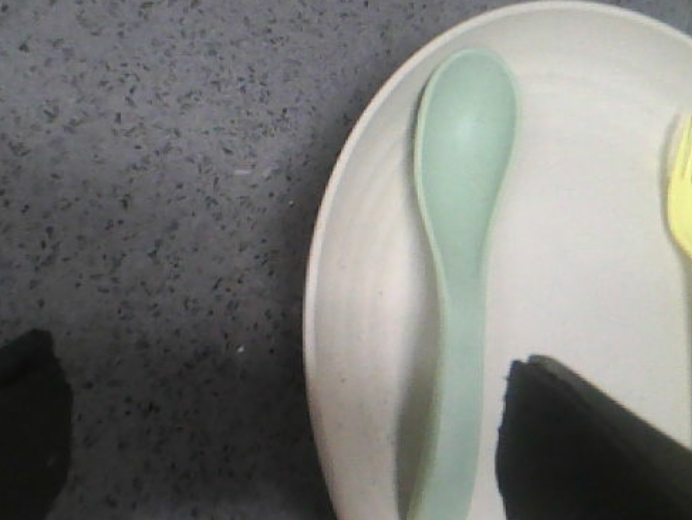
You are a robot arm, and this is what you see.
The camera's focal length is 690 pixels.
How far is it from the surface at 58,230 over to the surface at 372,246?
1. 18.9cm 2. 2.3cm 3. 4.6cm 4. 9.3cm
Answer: 4
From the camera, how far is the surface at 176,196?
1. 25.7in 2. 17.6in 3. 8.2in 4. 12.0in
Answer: 3
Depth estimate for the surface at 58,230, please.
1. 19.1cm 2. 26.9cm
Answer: 1
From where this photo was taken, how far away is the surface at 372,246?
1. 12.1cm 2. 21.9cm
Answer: 2
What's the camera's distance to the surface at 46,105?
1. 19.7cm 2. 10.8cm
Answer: 1
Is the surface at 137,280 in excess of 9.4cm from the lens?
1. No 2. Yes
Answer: 2
